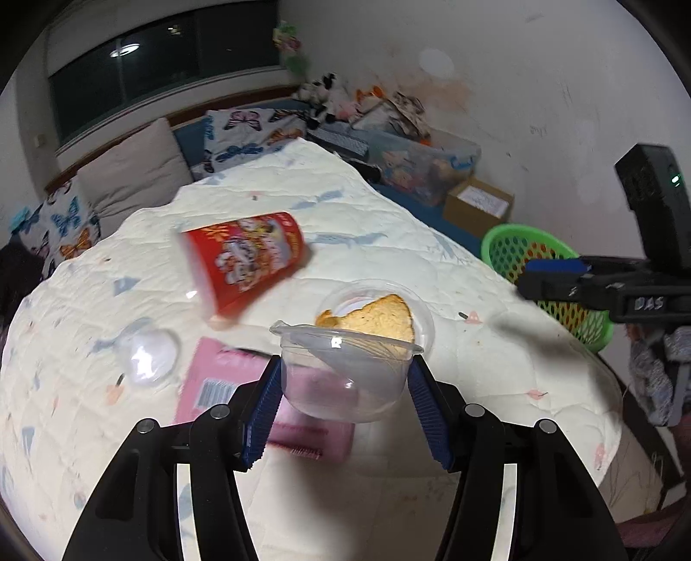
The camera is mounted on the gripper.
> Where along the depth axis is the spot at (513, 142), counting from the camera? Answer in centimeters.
Roughly 74.2 cm.
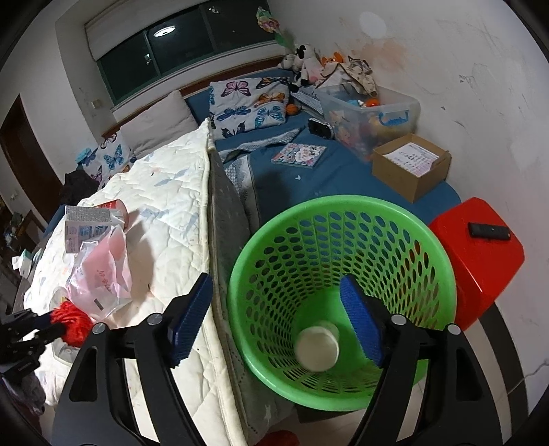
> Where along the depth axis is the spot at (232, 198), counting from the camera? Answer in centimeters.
Roughly 52.4 cm.
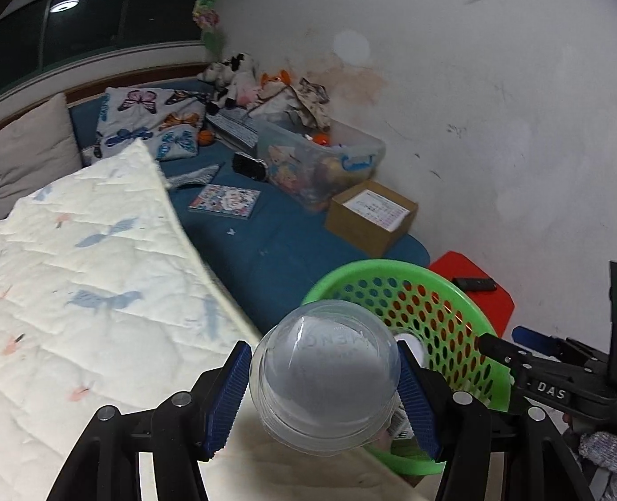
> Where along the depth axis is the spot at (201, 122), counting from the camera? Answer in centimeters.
Roughly 130.6 cm.
